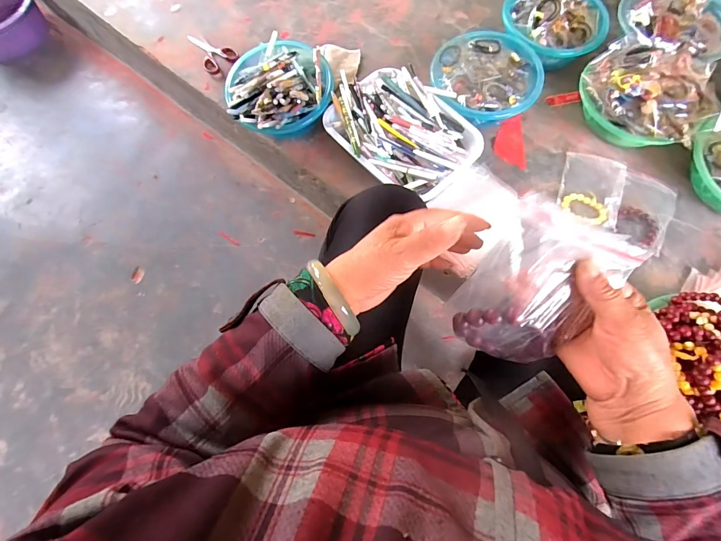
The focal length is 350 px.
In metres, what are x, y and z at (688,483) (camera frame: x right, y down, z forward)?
(0.215, 0.140, 0.230)

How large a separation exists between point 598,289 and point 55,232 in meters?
1.122

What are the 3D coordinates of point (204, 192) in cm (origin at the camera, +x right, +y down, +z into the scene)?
(-42.2, -20.9, 94.9)

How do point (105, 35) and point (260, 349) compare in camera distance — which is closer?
point (260, 349)

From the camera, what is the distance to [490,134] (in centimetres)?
76.2

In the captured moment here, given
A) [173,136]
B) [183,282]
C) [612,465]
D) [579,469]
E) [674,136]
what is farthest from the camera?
[173,136]

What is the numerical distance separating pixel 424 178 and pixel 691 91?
1.792 feet

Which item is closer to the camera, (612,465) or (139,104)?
(612,465)

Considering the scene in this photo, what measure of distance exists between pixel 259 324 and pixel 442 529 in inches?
7.23

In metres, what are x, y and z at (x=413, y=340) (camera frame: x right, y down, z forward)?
(0.121, 0.161, 0.805)

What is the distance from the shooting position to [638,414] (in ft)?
0.850

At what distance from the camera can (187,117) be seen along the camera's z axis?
992mm

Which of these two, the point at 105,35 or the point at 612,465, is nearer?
the point at 612,465

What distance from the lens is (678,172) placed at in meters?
0.710

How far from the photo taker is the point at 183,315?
0.828m

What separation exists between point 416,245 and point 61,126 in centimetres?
123.6

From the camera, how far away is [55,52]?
1.111 meters

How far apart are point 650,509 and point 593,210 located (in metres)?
0.598

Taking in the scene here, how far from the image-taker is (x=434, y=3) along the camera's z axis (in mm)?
900

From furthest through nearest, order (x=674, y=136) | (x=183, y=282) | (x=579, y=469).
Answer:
(x=183, y=282) > (x=674, y=136) > (x=579, y=469)

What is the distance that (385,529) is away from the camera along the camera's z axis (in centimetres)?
16.5

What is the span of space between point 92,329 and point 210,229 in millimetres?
355

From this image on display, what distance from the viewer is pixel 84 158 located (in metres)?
0.962
